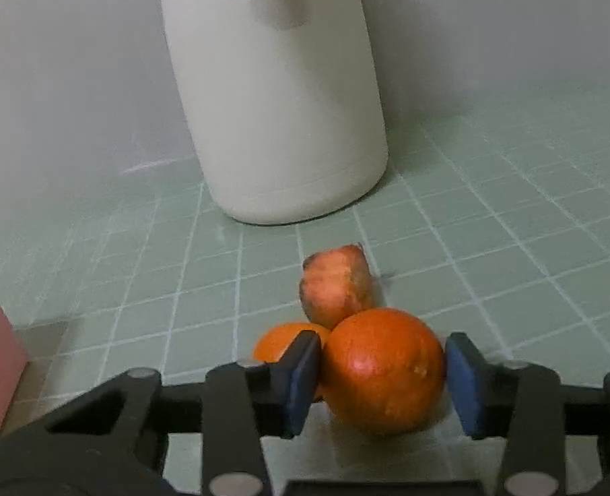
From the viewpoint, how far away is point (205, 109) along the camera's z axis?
11.34 inches

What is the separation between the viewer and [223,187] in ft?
1.04

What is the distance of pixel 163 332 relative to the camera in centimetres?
25.2

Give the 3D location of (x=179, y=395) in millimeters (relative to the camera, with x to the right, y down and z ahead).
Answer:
(-28, 32, 105)

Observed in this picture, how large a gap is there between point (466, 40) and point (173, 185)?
0.961ft

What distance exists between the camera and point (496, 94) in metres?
0.43

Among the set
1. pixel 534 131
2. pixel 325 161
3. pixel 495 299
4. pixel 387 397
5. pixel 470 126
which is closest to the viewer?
pixel 387 397

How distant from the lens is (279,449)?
17.1 centimetres

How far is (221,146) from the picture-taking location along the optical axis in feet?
0.98

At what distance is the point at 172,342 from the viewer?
0.24 m

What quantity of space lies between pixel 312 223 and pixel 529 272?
14.0 cm

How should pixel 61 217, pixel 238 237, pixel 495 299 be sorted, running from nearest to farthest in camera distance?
pixel 495 299 < pixel 238 237 < pixel 61 217

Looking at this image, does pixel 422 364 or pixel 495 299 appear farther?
pixel 495 299

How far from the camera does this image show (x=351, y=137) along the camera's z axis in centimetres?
30.0

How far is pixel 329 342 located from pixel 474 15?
36.4cm

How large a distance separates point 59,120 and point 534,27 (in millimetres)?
455

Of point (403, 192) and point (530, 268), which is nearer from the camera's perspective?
point (530, 268)

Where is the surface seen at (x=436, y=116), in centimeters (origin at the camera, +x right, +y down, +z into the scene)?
(11.8, -12.0, 43.5)

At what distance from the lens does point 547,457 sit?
0.07m

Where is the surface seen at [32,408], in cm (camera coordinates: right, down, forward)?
(-14.2, 8.1, 22.1)

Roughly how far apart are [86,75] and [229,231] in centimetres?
22.4

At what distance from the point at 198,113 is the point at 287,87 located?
60 millimetres

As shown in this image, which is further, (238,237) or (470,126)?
(470,126)
